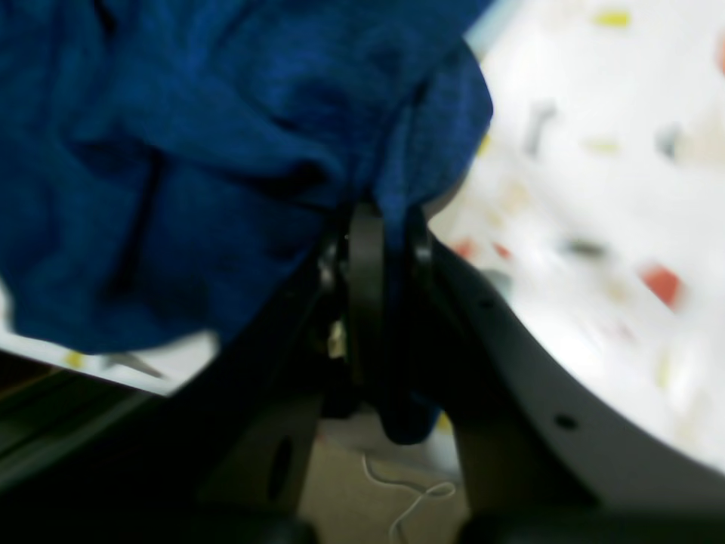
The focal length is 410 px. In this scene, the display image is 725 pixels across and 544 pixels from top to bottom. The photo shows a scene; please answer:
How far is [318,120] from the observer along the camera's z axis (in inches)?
4.63

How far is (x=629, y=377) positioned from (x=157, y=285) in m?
0.151

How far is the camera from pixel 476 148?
0.370 ft

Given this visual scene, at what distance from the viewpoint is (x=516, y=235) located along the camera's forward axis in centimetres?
11.8

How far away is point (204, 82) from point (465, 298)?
3.82 inches

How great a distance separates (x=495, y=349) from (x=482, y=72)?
7.8 cm

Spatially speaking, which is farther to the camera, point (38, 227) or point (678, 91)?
point (38, 227)

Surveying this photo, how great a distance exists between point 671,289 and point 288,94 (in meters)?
0.120

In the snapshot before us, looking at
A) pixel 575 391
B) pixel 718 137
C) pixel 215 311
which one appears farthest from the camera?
pixel 215 311

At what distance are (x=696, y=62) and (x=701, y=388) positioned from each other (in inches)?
3.51

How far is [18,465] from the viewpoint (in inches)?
8.07

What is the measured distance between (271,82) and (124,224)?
67 millimetres

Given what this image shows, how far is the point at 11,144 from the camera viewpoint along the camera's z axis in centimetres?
14.2

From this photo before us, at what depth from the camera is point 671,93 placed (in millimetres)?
100

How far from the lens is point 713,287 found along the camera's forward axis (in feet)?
0.353

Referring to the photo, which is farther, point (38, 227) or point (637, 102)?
point (38, 227)

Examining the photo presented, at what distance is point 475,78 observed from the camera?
0.107 meters

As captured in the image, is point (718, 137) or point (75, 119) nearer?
point (718, 137)

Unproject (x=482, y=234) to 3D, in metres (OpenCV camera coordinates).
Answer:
(0.036, -0.011, 0.121)

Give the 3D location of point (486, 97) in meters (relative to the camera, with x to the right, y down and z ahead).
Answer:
(0.033, -0.047, 0.109)

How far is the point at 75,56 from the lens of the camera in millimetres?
132

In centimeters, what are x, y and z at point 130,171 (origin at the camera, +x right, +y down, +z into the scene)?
(-7.3, -3.2, 13.5)

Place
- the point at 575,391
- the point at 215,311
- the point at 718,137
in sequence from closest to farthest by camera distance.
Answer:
the point at 575,391 → the point at 718,137 → the point at 215,311
